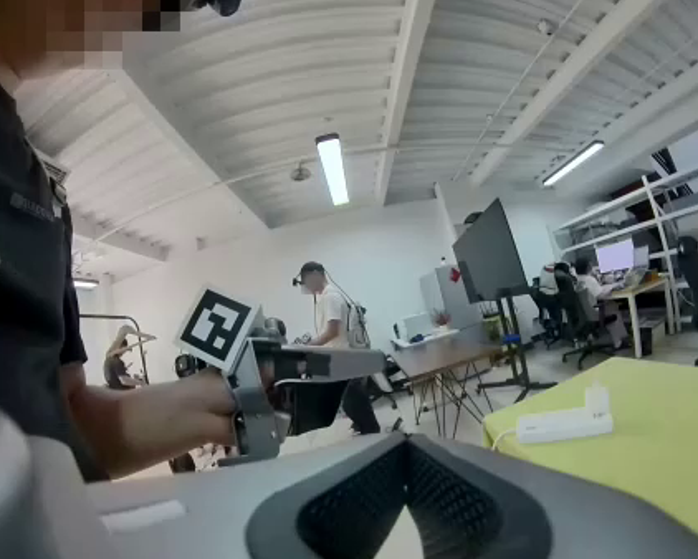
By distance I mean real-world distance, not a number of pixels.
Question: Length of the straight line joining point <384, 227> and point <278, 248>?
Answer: Straight line: 5.0 feet.

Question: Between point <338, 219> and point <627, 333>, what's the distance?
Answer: 13.4 feet or so.

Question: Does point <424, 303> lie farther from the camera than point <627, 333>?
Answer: Yes.

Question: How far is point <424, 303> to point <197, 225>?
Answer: approx 10.7 feet

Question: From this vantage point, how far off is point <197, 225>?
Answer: Looks like 10.7 feet.

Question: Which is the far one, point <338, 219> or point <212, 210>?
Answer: It's point <338, 219>.

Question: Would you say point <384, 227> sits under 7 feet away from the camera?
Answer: No.

